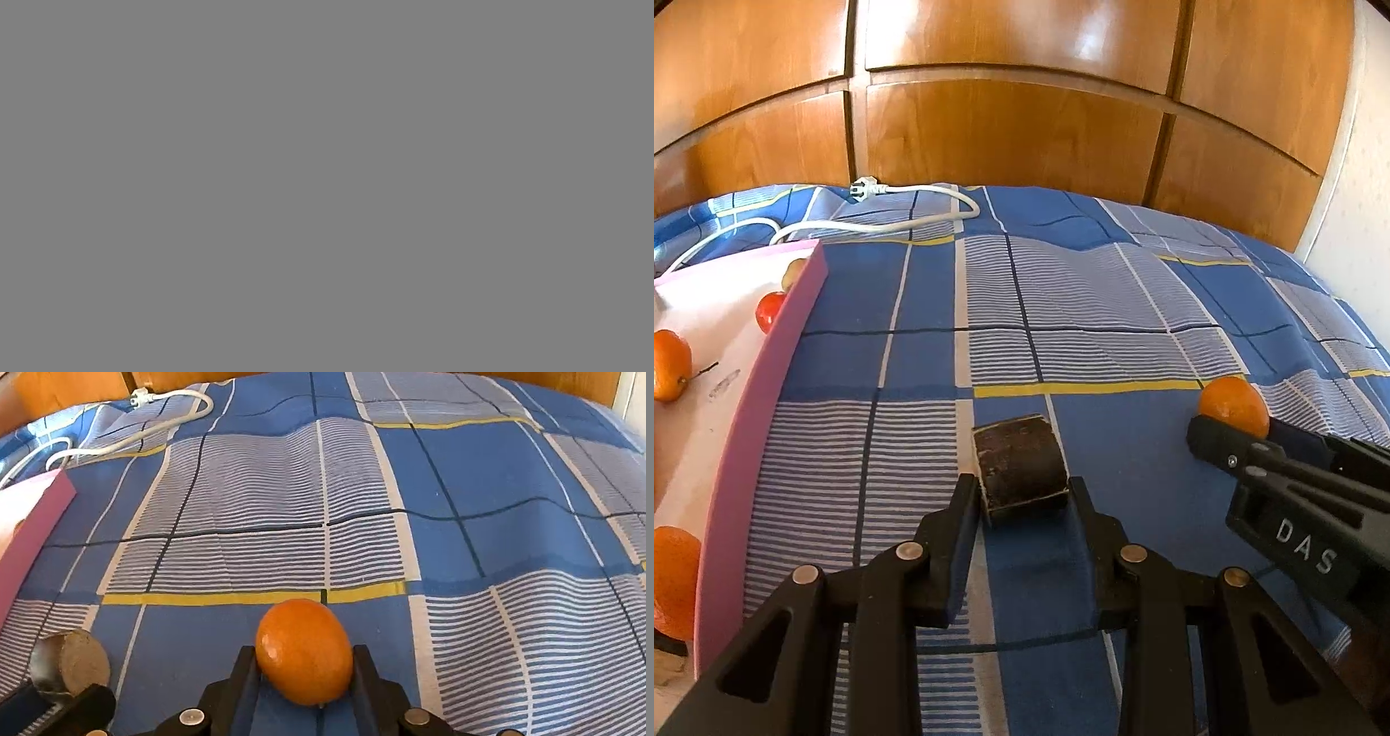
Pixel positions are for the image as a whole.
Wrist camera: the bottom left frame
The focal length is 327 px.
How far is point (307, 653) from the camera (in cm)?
9.9
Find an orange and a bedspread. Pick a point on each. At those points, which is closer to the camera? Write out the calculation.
Orange: pixel (302, 658), depth ≈ 9.9 cm
Bedspread: pixel (470, 495), depth ≈ 17.4 cm
Depths: 9.9 < 17.4
Closer: orange
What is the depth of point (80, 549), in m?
0.195
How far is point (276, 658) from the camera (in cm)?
10.2
